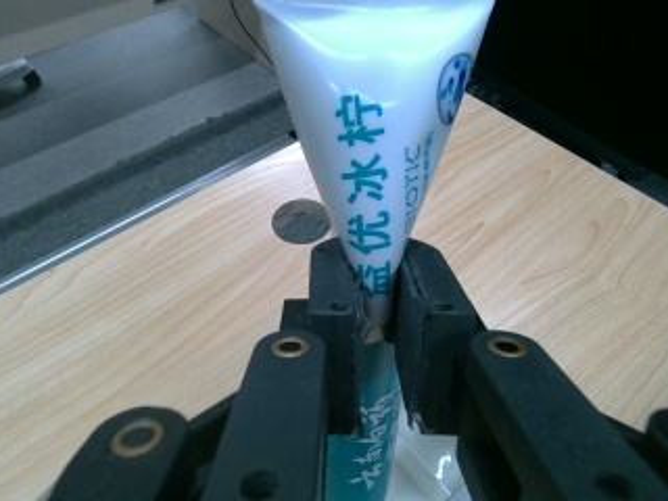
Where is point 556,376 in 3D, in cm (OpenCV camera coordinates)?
(3.2, 1.8, 6.5)

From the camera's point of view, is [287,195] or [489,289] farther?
[287,195]

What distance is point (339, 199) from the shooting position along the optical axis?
0.08 meters

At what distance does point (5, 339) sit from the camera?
30.8 cm

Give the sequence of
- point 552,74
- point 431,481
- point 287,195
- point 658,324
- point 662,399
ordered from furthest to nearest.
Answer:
point 552,74
point 287,195
point 658,324
point 662,399
point 431,481

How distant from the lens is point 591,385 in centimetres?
29.2

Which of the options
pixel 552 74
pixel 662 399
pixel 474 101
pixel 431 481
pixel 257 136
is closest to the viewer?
pixel 431 481

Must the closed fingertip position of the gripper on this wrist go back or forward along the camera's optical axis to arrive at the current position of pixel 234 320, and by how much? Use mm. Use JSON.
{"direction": "forward", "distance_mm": 206}

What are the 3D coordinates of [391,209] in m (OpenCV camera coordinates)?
(0.010, -0.007, 0.081)

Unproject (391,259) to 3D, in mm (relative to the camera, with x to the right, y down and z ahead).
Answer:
(11, 2, 89)

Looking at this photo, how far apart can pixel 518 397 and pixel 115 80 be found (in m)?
1.82

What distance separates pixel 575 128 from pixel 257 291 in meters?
1.25

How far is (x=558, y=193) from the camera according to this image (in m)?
0.40

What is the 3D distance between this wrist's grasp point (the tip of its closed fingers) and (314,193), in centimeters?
29.2

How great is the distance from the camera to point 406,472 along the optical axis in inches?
10.00

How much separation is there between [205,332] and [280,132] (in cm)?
118.4

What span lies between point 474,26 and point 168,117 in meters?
1.54

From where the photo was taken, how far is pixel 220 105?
4.879 ft

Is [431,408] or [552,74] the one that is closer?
[431,408]

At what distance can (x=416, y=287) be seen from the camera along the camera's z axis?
8.7cm

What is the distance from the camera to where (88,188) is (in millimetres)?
1253

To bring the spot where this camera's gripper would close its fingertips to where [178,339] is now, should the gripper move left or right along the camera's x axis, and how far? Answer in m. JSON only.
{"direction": "left", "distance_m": 0.115}

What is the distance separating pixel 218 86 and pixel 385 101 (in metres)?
1.63

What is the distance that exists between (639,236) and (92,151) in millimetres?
1411

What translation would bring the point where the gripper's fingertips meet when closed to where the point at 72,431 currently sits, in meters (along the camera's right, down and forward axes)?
(-0.168, 0.103, 0.158)

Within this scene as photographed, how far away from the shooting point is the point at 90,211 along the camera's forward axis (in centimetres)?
120.1
